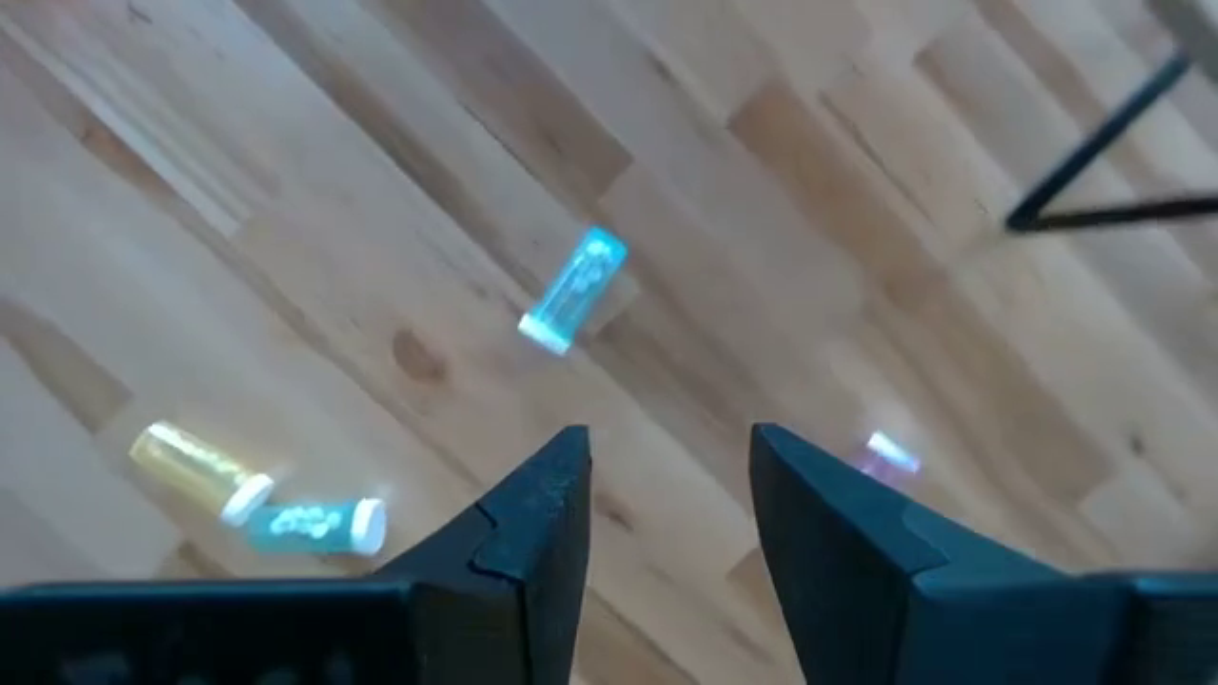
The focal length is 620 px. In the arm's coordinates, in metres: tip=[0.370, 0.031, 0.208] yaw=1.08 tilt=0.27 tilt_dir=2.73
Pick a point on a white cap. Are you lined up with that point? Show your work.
White cap: at (370, 507)
Where the gripper would land: (651, 342)
Gap right in the picture ≈ -0.145 m
Gap up in the picture ≈ -0.084 m
Picture right, in the arm's axes = (cos(yaw), sin(yaw)) = (cos(1.08), sin(1.08)) = (0.471, 0.882)
Picture up, in the arm's axes = (-sin(yaw), cos(yaw)) = (-0.882, 0.471)
Move = gap right * picture right + gap up * picture up = -0.145 * (0.471, 0.882) + (-0.084) * (-0.882, 0.471) = (0.006, -0.167) m
Goal = tip + move = (0.370, 0.031) + (0.006, -0.167) = (0.376, -0.136) m
Length of the move = sqrt(0.006^2 + (-0.167)^2) = 0.167 m
Lined up (within 0.02 m)? 0.167 >= 0.02, so no
